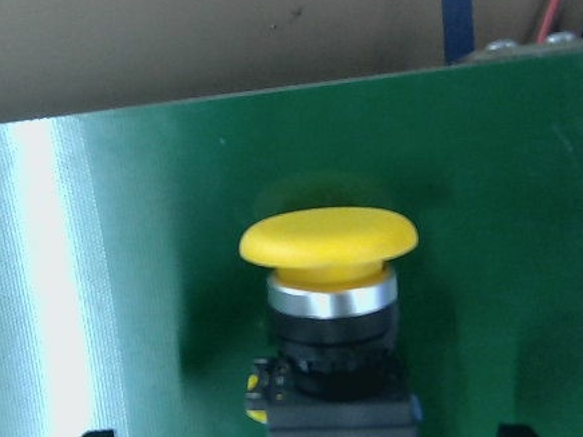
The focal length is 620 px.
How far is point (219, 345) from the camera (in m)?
0.17
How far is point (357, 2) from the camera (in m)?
0.22
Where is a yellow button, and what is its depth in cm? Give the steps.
Pixel: (336, 245)
Endpoints: (241, 254), (417, 241)
Size in pixels = sqrt((417 - 241)**2 + (254 - 241)**2) = 176 px
Actual size ~ 4.2 cm
Distance from the camera = focal length * actual size / size in pixels = 620 * 4.2 / 176 = 14.8 cm
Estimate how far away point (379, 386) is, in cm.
14.0
